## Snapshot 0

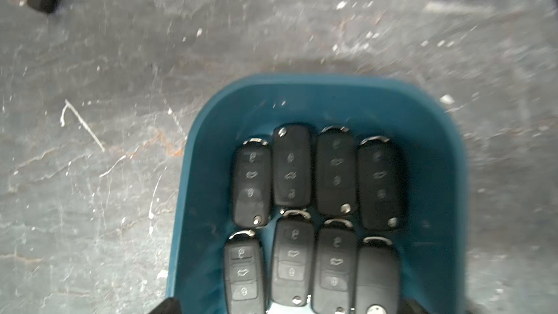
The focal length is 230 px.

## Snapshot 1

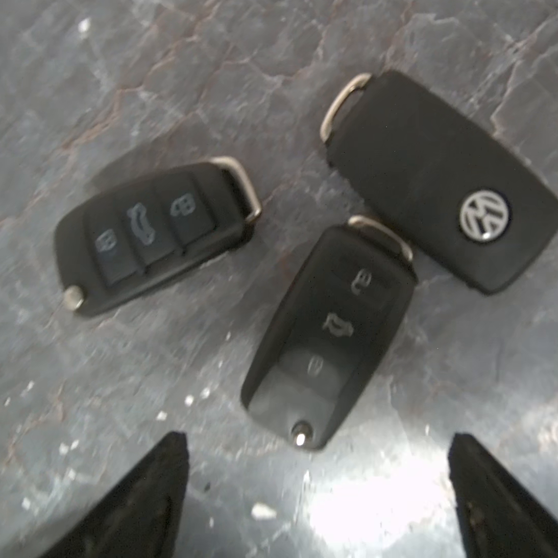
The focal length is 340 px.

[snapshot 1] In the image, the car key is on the left.
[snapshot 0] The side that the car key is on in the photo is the right.
